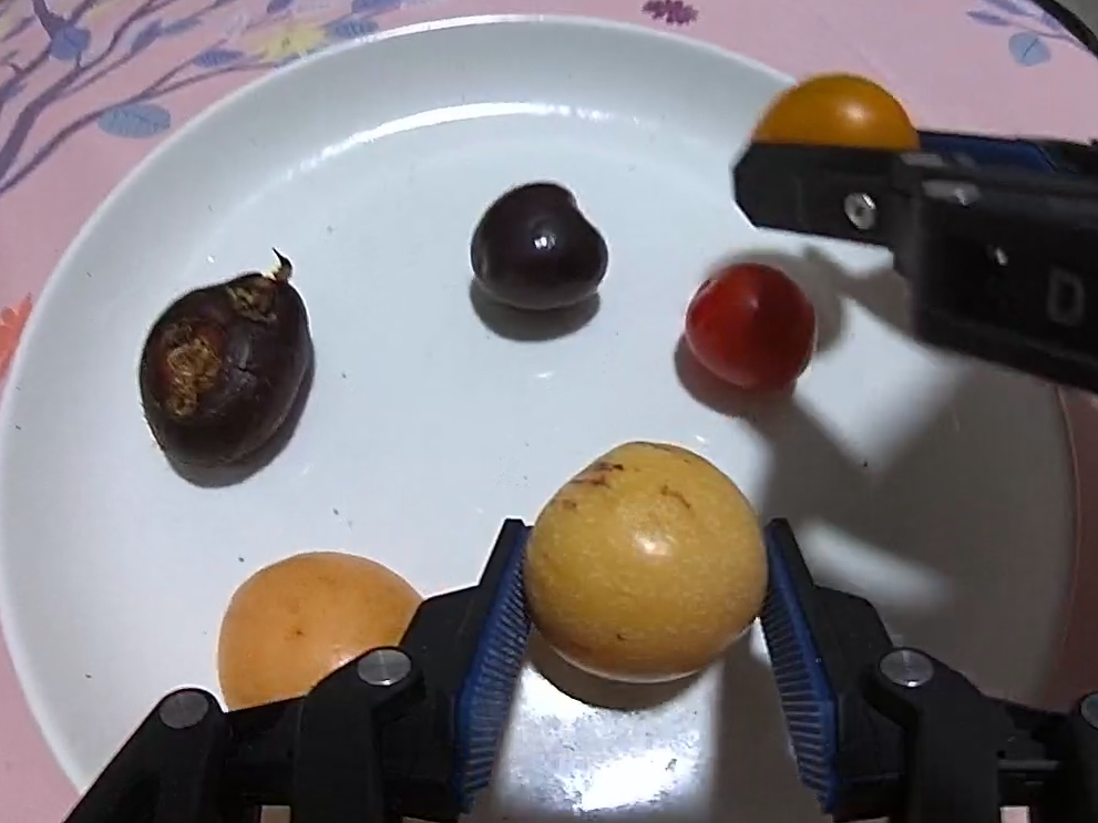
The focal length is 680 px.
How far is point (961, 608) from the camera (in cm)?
13.5
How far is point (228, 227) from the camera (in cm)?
16.6
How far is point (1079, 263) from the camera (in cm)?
5.8
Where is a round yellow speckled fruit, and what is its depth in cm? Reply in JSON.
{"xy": [646, 563], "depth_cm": 9.8}
